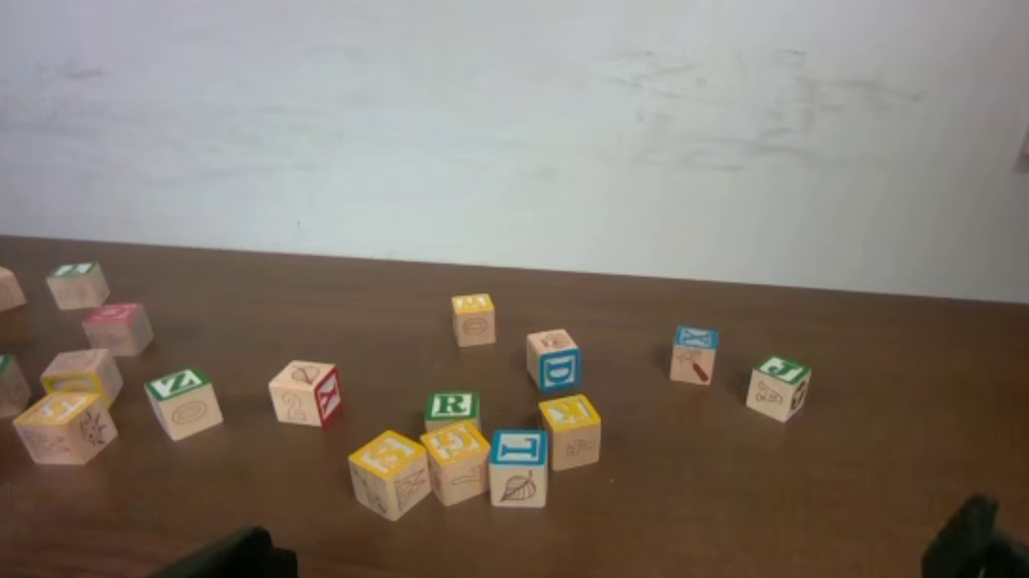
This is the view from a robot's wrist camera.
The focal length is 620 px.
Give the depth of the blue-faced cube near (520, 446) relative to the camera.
340 mm from the camera.
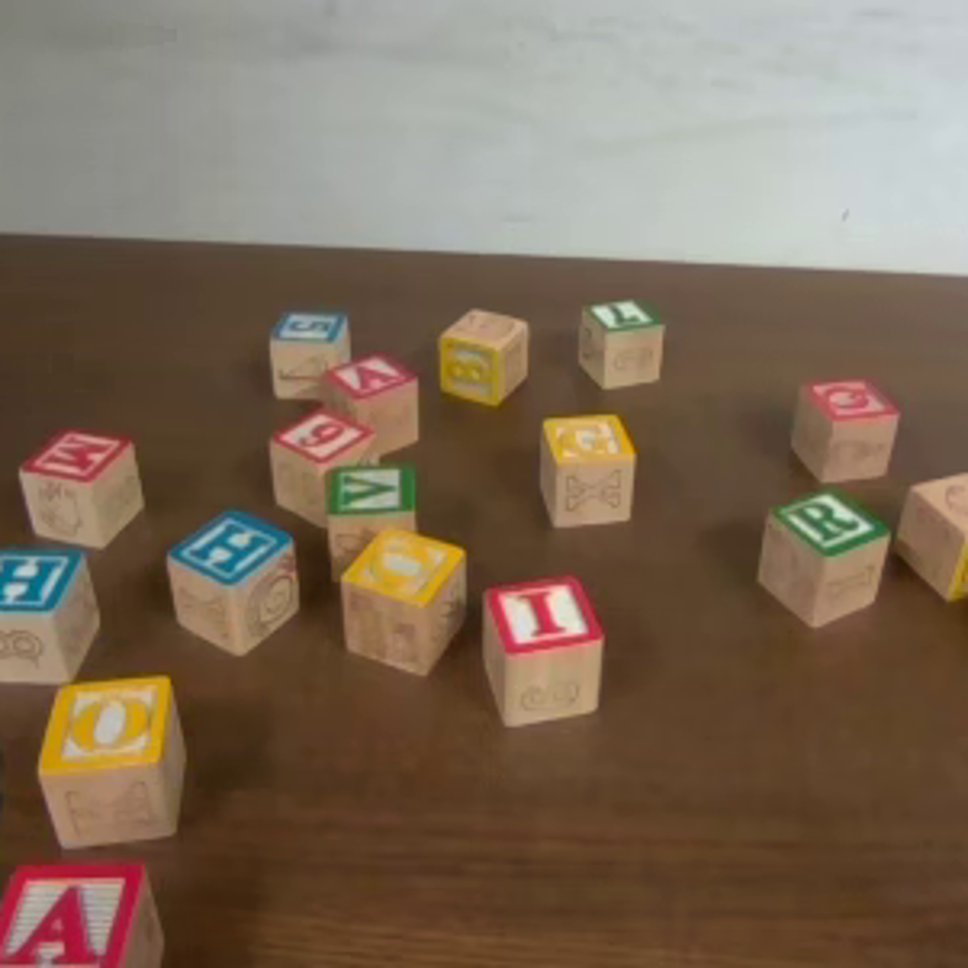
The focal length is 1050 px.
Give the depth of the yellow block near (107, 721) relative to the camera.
277 mm from the camera.
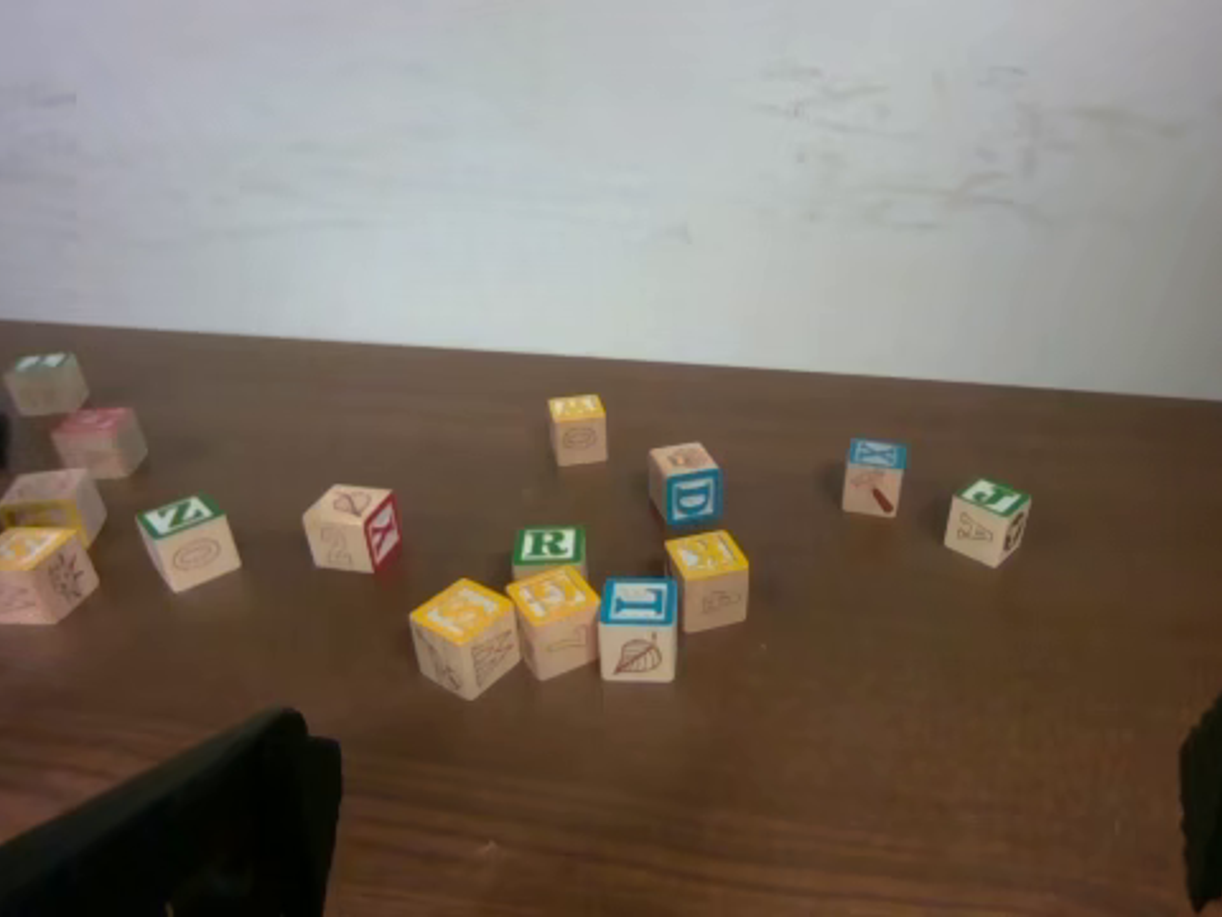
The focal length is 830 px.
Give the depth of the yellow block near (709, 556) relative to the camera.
369 mm from the camera.
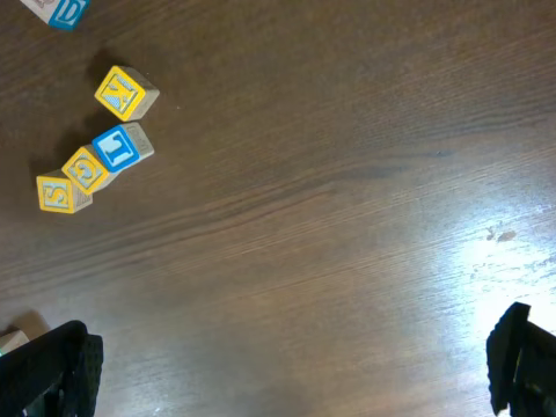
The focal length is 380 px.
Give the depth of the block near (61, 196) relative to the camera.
316 mm from the camera.
